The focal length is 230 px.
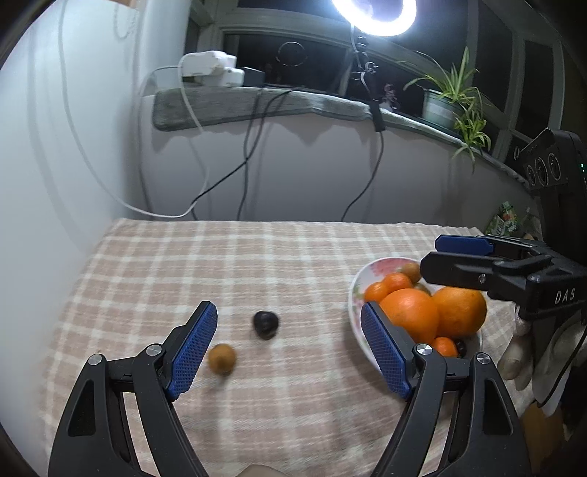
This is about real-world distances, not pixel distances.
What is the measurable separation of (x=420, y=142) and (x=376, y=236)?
0.302m

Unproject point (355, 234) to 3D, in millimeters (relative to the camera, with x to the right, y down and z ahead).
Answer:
(105, -15, 350)

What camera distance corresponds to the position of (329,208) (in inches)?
20.92

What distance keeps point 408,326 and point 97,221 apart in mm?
417

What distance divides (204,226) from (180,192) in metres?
0.198

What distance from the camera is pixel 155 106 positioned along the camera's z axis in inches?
12.23

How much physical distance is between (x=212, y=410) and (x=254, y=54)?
1.676 metres

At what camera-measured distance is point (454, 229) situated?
422 mm

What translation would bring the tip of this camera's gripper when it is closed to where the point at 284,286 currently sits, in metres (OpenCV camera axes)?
(-0.005, 0.013, 0.121)

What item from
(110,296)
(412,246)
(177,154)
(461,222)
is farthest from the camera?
(461,222)

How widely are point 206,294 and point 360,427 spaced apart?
7.91 inches

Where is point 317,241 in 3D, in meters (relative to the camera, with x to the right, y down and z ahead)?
(0.041, -0.003, 0.322)

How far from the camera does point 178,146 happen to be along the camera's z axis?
38.2cm

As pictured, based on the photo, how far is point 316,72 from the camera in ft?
3.768

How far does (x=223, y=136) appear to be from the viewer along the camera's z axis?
389mm

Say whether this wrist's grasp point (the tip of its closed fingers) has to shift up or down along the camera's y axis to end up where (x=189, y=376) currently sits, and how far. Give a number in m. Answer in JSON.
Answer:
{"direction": "down", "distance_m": 0.018}

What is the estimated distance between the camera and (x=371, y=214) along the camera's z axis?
1.841 feet

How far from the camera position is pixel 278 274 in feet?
0.861

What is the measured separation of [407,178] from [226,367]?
559mm

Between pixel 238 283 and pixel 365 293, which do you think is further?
pixel 238 283

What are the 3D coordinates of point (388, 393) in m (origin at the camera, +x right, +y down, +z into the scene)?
(0.091, 0.137, 0.159)

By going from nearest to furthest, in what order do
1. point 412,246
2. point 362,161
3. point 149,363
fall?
point 149,363 < point 412,246 < point 362,161

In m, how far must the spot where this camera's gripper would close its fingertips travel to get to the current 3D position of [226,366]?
0.086

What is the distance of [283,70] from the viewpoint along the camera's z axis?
3.828 ft

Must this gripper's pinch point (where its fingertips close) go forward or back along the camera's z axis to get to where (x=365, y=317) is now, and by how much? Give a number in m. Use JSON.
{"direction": "back", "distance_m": 0.025}

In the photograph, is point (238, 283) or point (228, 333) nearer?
point (228, 333)
